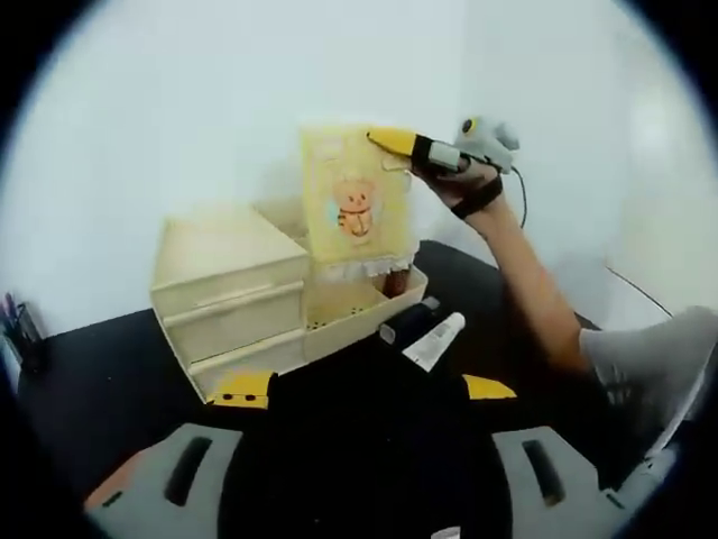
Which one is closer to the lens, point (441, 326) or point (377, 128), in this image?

point (377, 128)

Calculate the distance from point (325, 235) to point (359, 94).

32.0 cm

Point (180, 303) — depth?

13.3 cm

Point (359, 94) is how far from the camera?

36.8 cm

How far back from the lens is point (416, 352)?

29.9 cm

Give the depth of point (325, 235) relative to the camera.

25.9 cm

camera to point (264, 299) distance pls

18.5 cm

